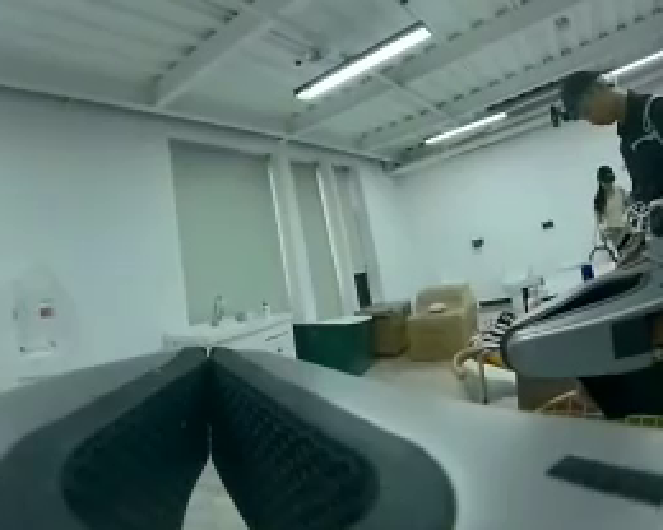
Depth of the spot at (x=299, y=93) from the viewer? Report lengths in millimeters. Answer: 3037 mm.
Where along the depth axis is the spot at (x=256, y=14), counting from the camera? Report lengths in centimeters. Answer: 209.8 cm.
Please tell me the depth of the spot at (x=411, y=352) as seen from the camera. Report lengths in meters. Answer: 4.539 m.
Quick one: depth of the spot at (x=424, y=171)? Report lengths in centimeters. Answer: 621.5 cm.
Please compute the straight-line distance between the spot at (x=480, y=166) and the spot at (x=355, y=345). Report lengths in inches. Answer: 140.9 in.
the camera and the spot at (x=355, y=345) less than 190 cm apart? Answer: No.
